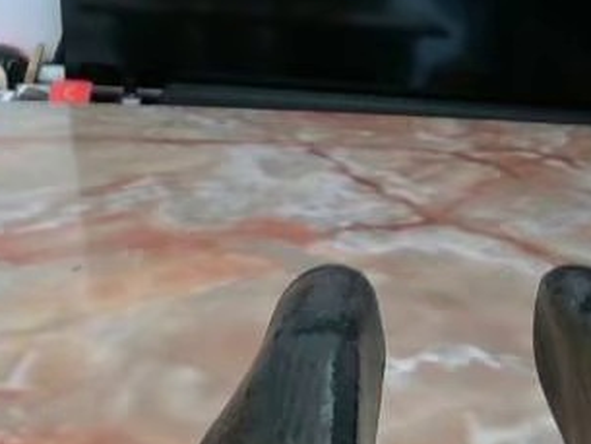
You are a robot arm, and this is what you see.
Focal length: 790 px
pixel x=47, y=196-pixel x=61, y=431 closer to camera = Pixel x=61, y=431.
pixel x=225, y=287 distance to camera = 0.444 m.
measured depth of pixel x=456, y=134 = 0.809 m.
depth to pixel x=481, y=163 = 0.709 m.
